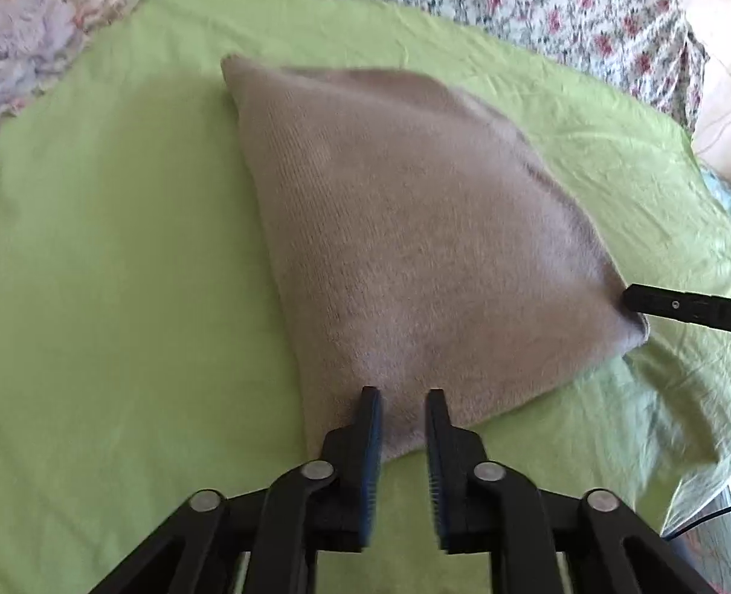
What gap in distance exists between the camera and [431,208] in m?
0.186

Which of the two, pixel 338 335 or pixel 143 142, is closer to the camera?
pixel 338 335

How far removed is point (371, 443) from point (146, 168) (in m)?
0.244

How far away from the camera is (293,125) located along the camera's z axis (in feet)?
0.632

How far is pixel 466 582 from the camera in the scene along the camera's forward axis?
0.124 m

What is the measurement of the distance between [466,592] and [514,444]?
0.079 meters

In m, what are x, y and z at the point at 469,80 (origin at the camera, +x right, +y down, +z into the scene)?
(0.137, -0.304, 0.444)

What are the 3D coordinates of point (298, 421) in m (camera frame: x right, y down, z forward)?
(-0.030, 0.053, 0.153)

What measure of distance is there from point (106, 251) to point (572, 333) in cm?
27.0

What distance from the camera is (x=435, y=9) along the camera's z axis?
0.479 m

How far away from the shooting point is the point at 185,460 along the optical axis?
131mm

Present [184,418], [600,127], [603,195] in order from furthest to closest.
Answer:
[600,127], [603,195], [184,418]

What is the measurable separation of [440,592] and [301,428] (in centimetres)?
9.5

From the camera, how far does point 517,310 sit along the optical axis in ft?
0.589

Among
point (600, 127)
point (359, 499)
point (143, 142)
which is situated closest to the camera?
point (359, 499)

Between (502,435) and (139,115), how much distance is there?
1.188 feet

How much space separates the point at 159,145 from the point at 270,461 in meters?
0.241

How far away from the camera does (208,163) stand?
24.0cm

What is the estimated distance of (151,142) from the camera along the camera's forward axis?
240 mm

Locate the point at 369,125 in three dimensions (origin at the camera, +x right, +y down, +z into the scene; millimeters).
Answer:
(1, -102, 207)

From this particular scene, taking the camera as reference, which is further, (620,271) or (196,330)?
(620,271)

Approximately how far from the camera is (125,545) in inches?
3.97

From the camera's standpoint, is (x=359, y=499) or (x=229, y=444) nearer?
(x=359, y=499)
